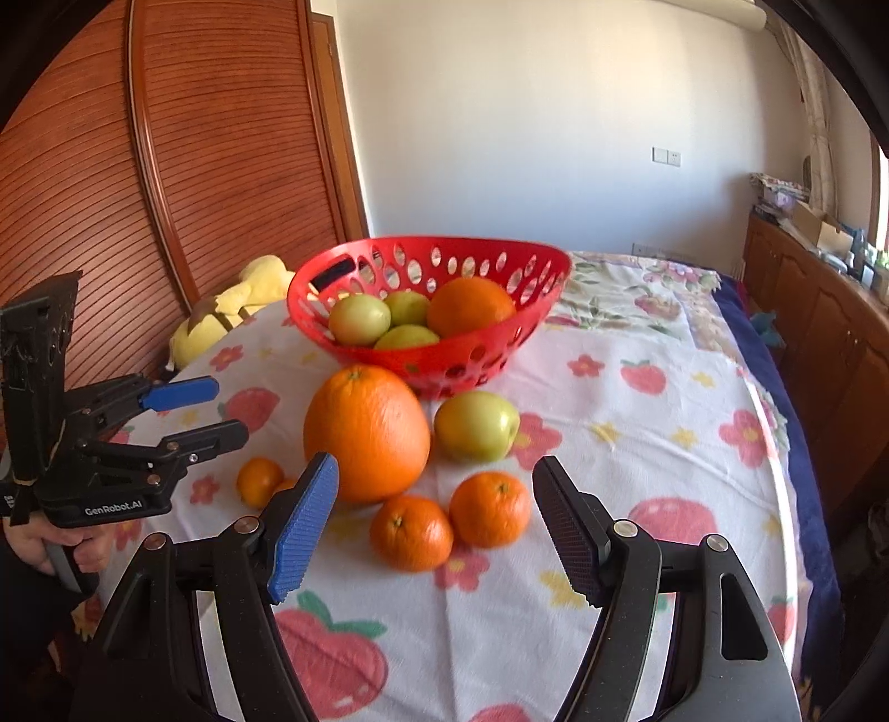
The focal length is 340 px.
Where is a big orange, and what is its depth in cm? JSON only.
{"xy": [365, 417], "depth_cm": 17.7}
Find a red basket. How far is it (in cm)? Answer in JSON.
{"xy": [532, 271], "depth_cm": 31.6}
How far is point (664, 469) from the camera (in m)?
0.202
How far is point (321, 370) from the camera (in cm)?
34.8
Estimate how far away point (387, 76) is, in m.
1.534
